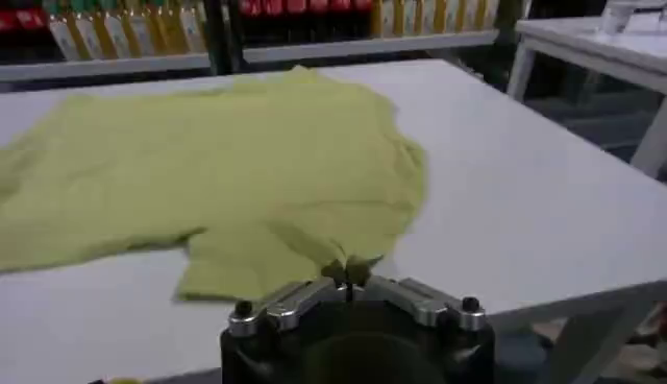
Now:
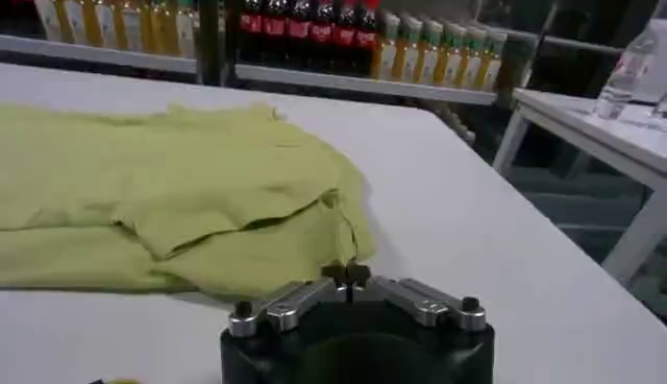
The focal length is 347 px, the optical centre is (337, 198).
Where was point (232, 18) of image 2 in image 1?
[232, 5]
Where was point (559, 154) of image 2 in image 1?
[566, 82]
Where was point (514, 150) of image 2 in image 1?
[524, 84]
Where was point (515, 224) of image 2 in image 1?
[545, 142]
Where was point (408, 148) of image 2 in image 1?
[434, 96]
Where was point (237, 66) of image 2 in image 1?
[244, 51]
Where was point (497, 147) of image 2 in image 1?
[507, 84]
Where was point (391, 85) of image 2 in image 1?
[393, 41]
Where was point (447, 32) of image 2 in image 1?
out of view
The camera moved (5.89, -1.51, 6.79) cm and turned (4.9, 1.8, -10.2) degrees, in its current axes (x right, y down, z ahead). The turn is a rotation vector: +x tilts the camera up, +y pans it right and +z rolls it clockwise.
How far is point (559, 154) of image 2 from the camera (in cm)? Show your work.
In image 1: (566, 82)
Lens distortion: small
Without the rotation = (566, 82) rotated by (-4.9, -1.8, 10.2) degrees = (560, 155)
Parallax in x = 560 − 559 = 1 px, too small to triangulate
Depth by eye ≈ 234.2 cm
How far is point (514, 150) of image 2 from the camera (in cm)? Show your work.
In image 1: (524, 84)
Lens distortion: small
Without the rotation = (524, 84) rotated by (-4.9, -1.8, 10.2) degrees = (521, 150)
Parallax in x = 521 − 514 = 7 px, too small to triangulate
Depth by eye ≈ 109.8 cm
